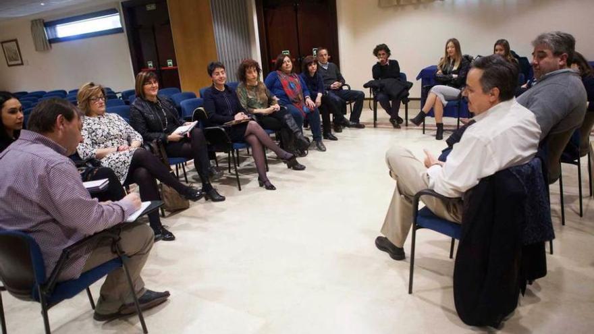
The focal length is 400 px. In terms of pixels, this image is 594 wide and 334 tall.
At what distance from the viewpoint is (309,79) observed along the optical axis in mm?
5445

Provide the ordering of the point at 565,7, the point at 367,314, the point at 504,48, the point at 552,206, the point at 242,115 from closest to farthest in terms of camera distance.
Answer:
the point at 367,314
the point at 552,206
the point at 242,115
the point at 504,48
the point at 565,7

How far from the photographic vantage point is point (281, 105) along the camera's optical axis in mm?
4785

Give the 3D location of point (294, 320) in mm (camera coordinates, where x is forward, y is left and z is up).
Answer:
(1978, 12, -752)

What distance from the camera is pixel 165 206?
137 inches

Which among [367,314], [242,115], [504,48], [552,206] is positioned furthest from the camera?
[504,48]

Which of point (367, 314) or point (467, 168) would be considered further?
point (367, 314)

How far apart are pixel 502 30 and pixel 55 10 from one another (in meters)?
10.6

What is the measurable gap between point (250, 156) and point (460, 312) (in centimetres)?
359

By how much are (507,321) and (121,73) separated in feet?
34.6

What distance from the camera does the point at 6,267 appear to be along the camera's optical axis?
160 centimetres

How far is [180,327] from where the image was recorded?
6.57ft

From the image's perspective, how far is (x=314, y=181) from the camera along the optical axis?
3.93m

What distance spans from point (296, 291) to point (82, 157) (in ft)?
6.25

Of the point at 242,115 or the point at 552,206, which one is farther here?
the point at 242,115

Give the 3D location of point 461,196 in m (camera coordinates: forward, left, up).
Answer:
(1.80, -0.73, -0.13)

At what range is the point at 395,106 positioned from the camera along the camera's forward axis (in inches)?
228

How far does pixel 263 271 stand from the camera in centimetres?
244

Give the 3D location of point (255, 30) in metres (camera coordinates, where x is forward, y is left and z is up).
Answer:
(8.06, 0.83, 2.73)

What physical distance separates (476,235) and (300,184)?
7.74 feet

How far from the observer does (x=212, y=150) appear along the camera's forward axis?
4.03 meters

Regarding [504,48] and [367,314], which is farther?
[504,48]

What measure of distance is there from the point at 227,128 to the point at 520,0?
494cm
